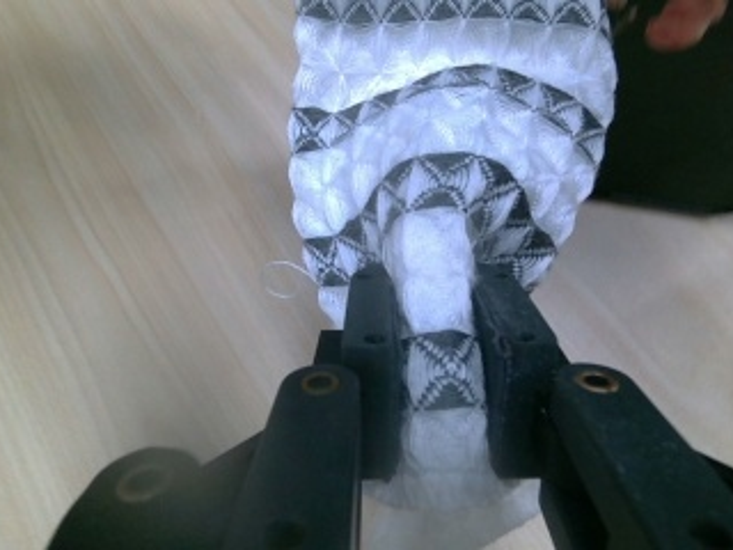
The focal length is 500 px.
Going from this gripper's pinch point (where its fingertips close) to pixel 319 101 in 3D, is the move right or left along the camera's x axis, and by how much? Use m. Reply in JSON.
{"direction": "left", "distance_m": 0.024}

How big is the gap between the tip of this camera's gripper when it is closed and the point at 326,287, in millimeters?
23

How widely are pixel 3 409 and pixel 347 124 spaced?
0.16 m

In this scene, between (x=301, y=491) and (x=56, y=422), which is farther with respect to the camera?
(x=56, y=422)

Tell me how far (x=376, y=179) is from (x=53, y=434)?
152 millimetres

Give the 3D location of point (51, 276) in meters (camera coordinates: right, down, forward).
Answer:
(-0.122, 0.000, 0.197)

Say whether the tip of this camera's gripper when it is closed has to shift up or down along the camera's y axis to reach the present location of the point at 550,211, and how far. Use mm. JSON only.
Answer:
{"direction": "up", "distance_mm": 20}

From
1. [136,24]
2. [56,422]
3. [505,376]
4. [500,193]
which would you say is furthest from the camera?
[136,24]

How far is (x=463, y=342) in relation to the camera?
0.08 metres

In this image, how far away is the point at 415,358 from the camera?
0.277ft

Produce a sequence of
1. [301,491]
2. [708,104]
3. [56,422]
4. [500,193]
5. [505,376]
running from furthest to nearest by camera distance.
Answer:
1. [56,422]
2. [708,104]
3. [500,193]
4. [505,376]
5. [301,491]

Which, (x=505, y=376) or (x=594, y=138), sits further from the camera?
(x=594, y=138)

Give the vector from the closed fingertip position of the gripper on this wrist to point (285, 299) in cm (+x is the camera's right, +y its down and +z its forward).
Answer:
(-4.4, 0.3, 7.9)

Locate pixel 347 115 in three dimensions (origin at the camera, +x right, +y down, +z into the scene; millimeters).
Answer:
(-4, -37, 114)

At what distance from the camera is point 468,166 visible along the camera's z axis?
0.10m

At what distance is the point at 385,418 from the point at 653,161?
147mm

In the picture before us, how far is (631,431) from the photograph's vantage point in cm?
5.9

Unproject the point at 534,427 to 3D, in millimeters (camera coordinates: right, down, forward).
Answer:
(26, 23, 75)

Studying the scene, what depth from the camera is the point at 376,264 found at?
0.331 feet

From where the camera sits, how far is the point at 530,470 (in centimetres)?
7.7

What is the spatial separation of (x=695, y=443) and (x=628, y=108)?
11.6cm

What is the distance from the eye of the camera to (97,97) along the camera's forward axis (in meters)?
0.23

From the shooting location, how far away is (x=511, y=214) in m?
0.10

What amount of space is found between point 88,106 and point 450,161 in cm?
19.8

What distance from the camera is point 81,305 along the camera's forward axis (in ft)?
0.63
